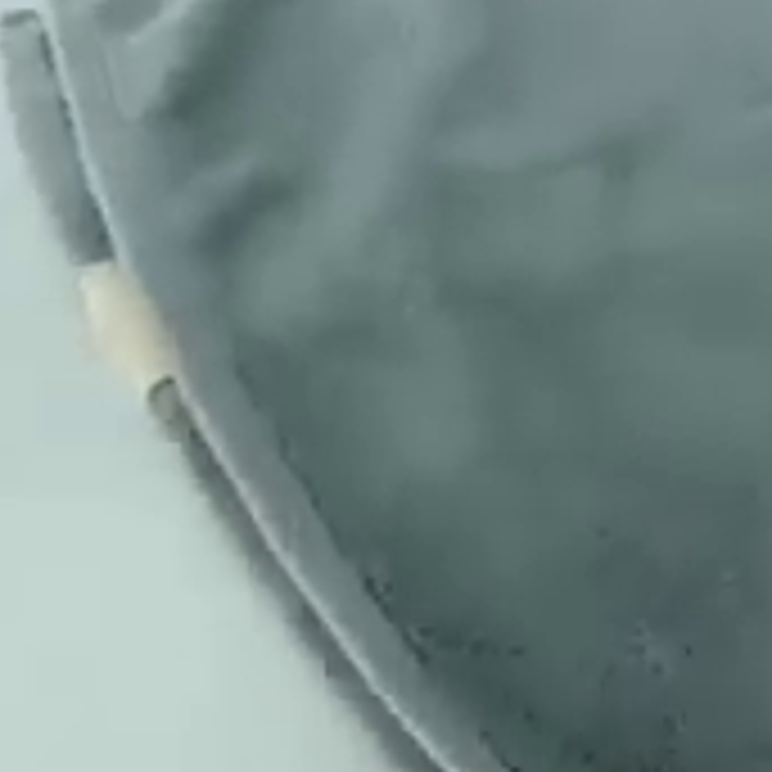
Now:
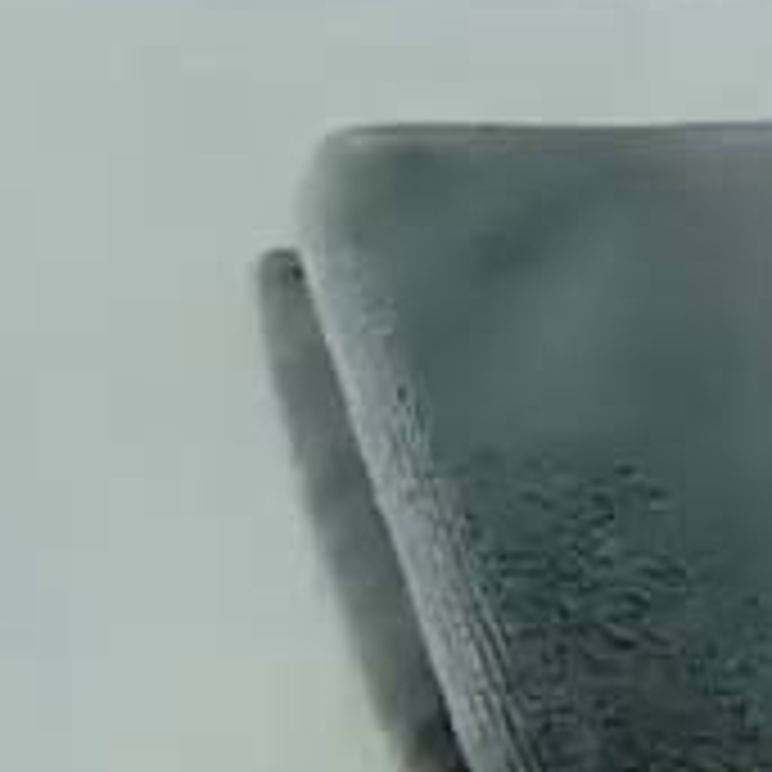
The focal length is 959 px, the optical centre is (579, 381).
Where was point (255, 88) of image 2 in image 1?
out of view
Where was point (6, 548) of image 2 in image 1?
out of view
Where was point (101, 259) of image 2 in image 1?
out of view
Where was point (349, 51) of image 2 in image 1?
out of view
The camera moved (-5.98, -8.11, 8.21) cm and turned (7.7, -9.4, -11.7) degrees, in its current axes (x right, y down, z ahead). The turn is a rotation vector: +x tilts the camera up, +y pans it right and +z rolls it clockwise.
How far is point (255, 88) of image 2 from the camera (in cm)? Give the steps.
Match in image 1: out of view, so can't triangulate
Estimated depth ≈ 27.8 cm
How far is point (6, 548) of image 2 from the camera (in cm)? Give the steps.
Match in image 1: out of view, so can't triangulate
Estimated depth ≈ 15.3 cm
